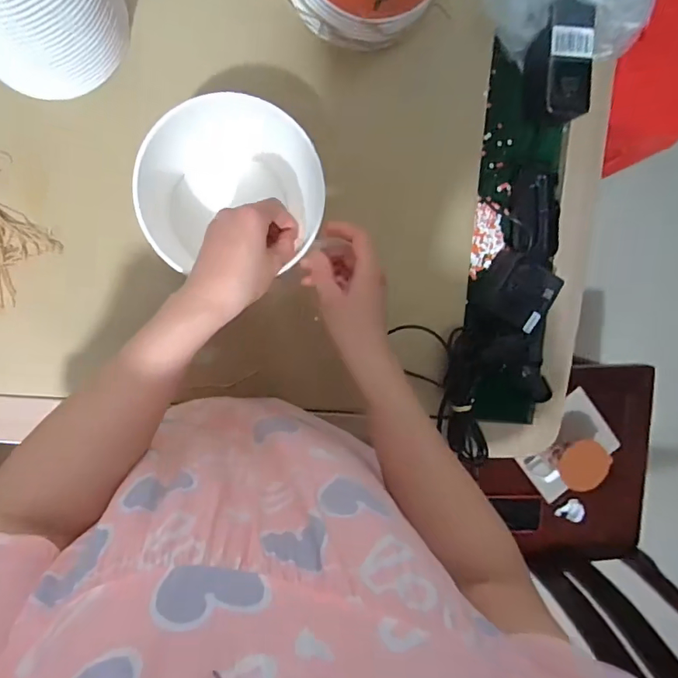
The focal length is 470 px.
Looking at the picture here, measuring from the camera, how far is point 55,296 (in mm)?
492

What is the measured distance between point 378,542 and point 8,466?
0.805ft

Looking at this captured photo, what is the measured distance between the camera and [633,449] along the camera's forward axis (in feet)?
3.521

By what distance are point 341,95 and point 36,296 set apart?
41.6 cm

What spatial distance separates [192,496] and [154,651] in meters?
0.107

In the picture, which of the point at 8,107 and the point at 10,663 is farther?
the point at 8,107

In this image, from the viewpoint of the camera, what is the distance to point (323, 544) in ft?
0.929

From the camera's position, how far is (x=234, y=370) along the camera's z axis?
56.1 cm

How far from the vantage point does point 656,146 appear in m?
0.933

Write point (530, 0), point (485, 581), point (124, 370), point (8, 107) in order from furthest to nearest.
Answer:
1. point (530, 0)
2. point (8, 107)
3. point (485, 581)
4. point (124, 370)

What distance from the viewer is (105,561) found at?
0.241 metres

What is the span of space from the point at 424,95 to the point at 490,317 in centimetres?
27.2

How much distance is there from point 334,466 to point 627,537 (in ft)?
3.222

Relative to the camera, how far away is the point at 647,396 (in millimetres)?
1064

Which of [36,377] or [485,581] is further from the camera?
[36,377]

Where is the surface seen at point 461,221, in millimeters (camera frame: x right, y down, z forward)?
(145, -145, 596)

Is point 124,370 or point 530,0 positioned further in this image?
point 530,0

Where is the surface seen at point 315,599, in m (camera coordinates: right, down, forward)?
(-0.014, 0.135, 0.252)

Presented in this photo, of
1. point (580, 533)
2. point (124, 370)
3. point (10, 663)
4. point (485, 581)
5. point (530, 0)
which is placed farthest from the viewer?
point (580, 533)

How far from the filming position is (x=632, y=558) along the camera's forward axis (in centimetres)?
111.4

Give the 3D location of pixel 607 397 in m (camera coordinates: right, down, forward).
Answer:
(0.552, 0.119, 1.078)

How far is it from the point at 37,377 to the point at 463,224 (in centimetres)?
53.6

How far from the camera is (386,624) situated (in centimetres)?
24.8
